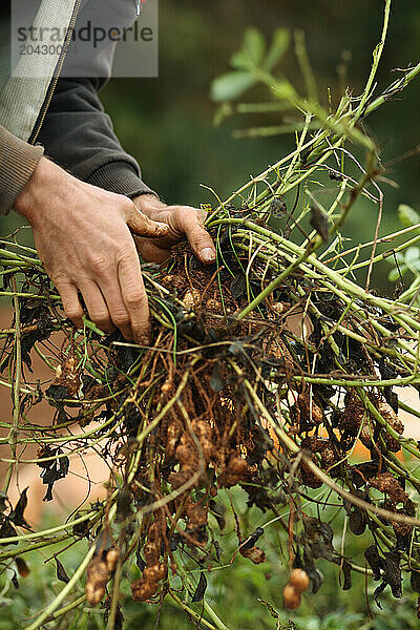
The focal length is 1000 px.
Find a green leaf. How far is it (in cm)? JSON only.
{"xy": [231, 85], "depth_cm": 82.3}
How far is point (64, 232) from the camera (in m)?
1.225
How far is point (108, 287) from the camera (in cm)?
120.2
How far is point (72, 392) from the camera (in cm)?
119.6
